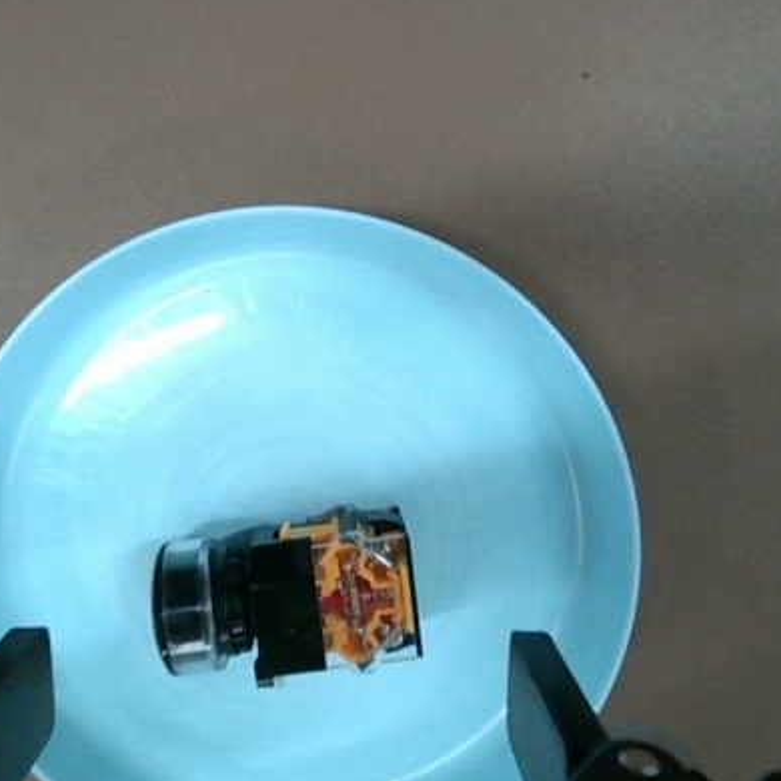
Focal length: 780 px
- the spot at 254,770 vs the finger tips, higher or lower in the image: lower
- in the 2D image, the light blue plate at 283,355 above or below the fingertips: above
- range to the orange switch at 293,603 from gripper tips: 3.1 cm
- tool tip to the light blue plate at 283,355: 8.4 cm
